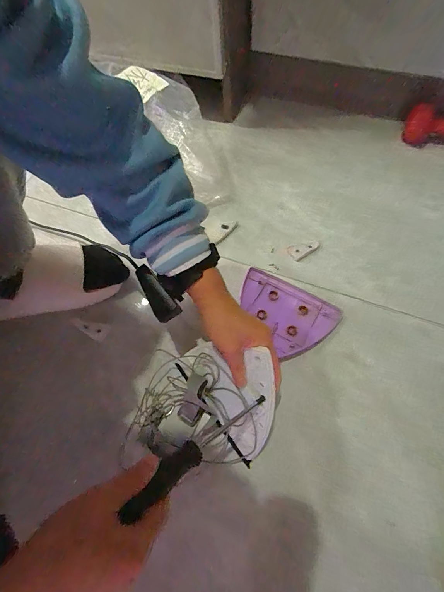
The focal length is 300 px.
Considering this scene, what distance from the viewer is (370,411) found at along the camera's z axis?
406 mm

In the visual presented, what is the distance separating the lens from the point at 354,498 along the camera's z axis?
1.180 ft

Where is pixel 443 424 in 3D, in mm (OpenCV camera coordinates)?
(296, 172, 398)

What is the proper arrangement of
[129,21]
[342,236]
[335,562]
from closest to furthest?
[335,562], [342,236], [129,21]

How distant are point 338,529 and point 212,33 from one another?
2.646ft

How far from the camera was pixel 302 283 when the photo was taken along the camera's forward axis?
0.50 metres

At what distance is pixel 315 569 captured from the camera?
331 mm

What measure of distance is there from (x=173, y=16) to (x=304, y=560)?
34.98 inches

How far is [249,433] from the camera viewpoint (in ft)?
1.19

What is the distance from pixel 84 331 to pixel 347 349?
410 mm

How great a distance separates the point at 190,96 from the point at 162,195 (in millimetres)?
471

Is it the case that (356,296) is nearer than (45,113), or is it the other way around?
(45,113)

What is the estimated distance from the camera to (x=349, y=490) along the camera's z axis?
0.36 m

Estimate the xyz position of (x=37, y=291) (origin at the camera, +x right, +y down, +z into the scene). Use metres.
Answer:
(-0.291, -0.007, 0.469)

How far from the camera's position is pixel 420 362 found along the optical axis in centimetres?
43.6

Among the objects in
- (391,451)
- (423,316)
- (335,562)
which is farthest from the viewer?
(423,316)

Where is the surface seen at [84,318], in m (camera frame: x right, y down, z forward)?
(-0.221, 0.036, 0.479)

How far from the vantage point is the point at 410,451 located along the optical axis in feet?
1.25

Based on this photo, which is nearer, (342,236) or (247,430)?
(247,430)

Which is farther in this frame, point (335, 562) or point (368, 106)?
point (368, 106)

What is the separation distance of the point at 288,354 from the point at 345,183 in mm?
400

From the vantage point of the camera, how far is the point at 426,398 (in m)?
0.41

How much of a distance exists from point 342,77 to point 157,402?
771 mm
